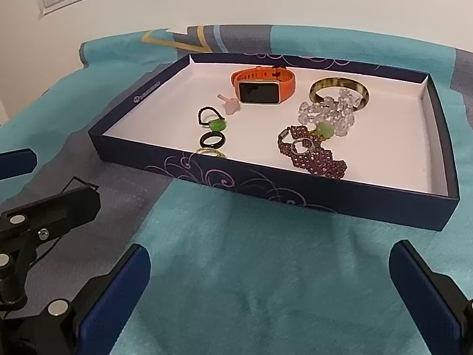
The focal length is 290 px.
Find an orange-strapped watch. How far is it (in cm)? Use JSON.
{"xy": [261, 84], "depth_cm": 28.2}
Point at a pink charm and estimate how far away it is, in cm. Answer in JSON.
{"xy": [232, 106], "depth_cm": 28.4}
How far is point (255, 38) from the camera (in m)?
0.391
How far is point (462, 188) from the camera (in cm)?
19.1
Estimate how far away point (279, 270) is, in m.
0.160
